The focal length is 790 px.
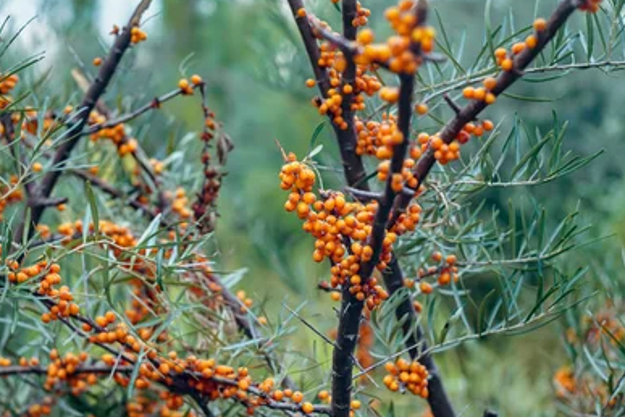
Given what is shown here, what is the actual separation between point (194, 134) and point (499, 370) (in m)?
1.42

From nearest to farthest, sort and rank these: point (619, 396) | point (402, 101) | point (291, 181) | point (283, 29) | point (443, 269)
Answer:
point (402, 101)
point (291, 181)
point (443, 269)
point (619, 396)
point (283, 29)

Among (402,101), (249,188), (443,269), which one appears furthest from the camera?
(249,188)

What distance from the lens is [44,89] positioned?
1113 millimetres

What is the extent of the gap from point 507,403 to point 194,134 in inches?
59.6

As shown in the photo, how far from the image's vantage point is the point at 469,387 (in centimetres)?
152

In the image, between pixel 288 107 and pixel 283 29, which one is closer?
pixel 283 29

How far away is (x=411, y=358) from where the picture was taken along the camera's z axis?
2.68 feet

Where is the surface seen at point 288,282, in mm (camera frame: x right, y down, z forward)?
(-41, 123, 1327)

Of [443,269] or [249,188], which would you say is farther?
[249,188]

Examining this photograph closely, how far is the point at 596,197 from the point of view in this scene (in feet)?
18.3

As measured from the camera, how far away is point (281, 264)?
137cm

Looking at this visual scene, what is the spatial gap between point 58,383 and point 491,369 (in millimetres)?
2146

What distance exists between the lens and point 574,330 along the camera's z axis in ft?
3.76

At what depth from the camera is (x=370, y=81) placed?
696 mm

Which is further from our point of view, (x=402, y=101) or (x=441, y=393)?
(x=441, y=393)

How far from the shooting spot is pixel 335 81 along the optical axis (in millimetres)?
711

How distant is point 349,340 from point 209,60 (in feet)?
39.3

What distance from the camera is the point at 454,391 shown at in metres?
2.06

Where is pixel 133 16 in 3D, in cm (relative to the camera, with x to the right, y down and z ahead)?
(-18, -19, 80)

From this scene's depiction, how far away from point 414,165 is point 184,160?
712mm

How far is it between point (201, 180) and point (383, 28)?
10.0 ft

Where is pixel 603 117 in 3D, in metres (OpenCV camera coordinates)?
(2.01, -0.63, 5.67)
